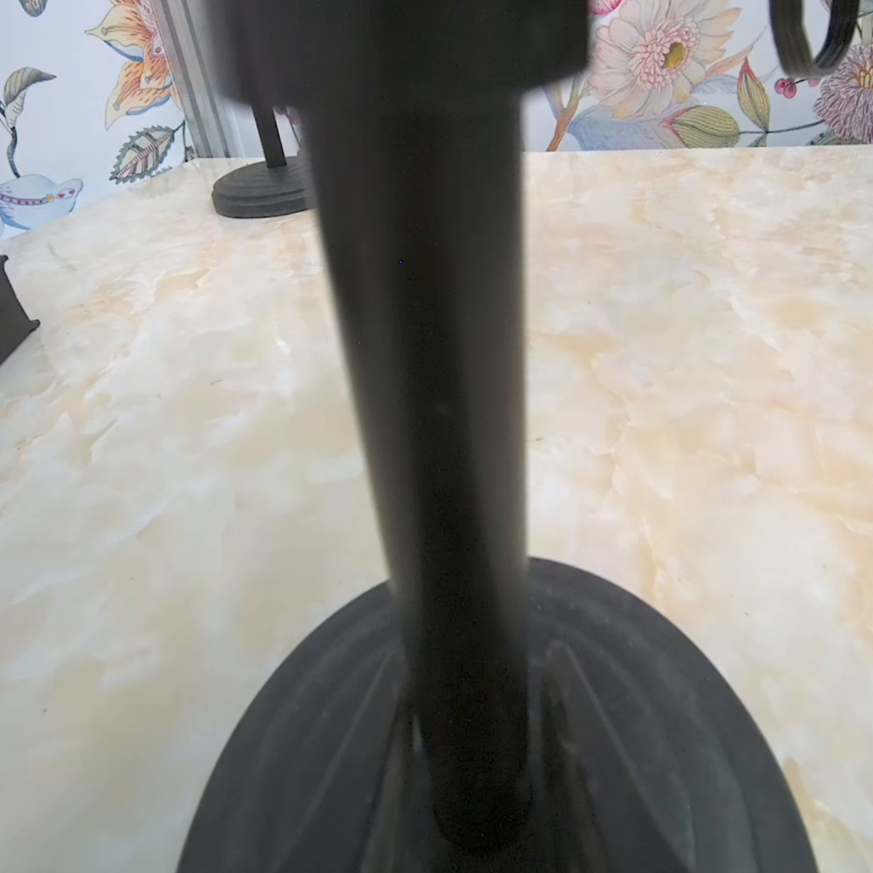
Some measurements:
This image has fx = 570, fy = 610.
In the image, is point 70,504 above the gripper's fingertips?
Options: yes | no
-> yes
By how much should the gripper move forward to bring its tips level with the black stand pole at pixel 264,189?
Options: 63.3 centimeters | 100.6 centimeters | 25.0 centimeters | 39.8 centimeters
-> 39.8 centimeters
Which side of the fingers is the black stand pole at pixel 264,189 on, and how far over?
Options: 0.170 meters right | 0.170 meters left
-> 0.170 meters left
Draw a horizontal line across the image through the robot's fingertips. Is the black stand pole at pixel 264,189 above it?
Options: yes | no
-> yes
